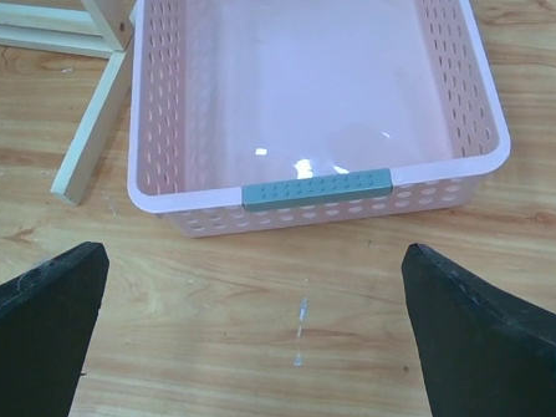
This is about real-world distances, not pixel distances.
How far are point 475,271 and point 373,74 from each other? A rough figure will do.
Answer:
Approximately 164 mm
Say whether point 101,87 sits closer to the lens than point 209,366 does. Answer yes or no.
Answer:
No
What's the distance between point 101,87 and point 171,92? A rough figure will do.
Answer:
Approximately 64 mm
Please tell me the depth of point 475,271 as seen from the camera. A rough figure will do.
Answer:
Approximately 338 mm
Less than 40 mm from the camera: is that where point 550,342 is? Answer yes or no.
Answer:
No
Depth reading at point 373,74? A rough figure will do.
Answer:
Approximately 402 mm
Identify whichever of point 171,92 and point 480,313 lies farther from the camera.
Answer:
Point 171,92
